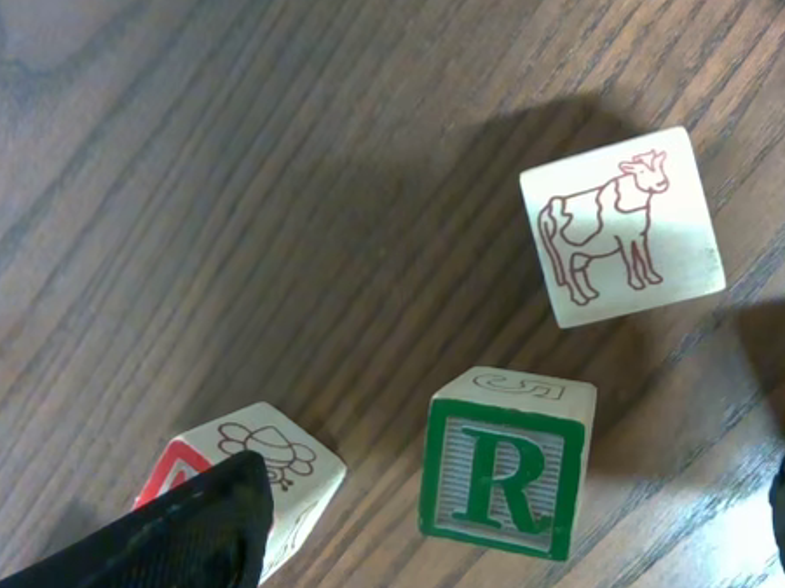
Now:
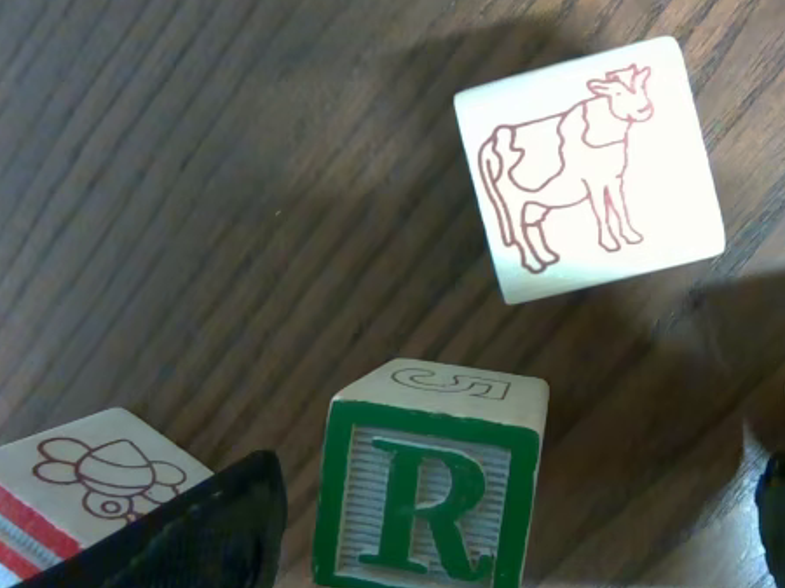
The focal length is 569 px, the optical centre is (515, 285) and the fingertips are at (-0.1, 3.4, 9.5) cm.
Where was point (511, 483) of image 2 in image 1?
[564, 462]
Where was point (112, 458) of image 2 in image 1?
[265, 439]
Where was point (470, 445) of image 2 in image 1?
[533, 433]
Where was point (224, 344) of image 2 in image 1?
[342, 353]
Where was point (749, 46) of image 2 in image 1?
[760, 112]
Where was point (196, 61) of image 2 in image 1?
[320, 136]
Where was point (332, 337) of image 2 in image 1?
[425, 348]
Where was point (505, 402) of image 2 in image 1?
[560, 401]
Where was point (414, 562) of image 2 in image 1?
[492, 519]
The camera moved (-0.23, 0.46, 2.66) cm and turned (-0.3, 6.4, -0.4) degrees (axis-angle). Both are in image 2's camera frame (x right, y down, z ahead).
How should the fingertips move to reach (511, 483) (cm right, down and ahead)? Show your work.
Same point in image 1: (564, 462)
Lens distortion: small
Corrected for the turn = (564, 462) rotated by (0.3, -6.4, 0.4) degrees = (499, 458)
Disparity in y = 458 - 483 = -25 px
Pixels from centre = 458 - 285 = 173 px
Depth = (focal length × move down - pixels from centre × move ahead) / disparity = (569 × 0.46 - 173 × 2.66) / (-25) = (261.74 - 460.18) / (-25) = -198.44 / (-25) = 7.9 cm
Right of the camera = (x - centre x) × depth / focal length = (511 - 515) × 7.9 / 569 = -0.1 cm
Down from the camera = (y - centre y) × depth / focal length = (483 - 285) × 7.9 / 569 = 2.7 cm
Offset = (right, down, depth) - fingertips = (-0.1, 2.7, 7.9) - (-0.1, 3.4, 9.5) = (0.0, -0.7, -1.6) cm
Between the fingers? maybe
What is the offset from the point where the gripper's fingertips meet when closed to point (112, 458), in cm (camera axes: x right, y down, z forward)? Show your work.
Same point in image 1: (265, 439)
Lens distortion: small
Corrected for the turn = (265, 439) rotated by (0.3, -6.4, 0.4) degrees = (184, 443)
Disparity in x = 184 - 112 = 72 px
Pixels from centre = 184 - 515 = -331 px
Depth = (focal length × move right - pixels from centre × move ahead) / disparity = (569 × (-0.23) - (-331) × 2.66) / 72 = (-130.87 - (-880.46)) / 72 = 749.59 / 72 = 10.4 cm
Right of the camera = (x - centre x) × depth / focal length = (112 - 515) × 10.4 / 569 = -7.4 cm
Down from the camera = (y - centre y) × depth / focal length = (458 - 285) × 10.4 / 569 = 3.2 cm
Offset = (right, down, depth) - fingertips = (-7.4, 3.2, 10.4) - (-0.1, 3.4, 9.5) = (-7.3, -0.2, 0.9) cm
Between the fingers? no
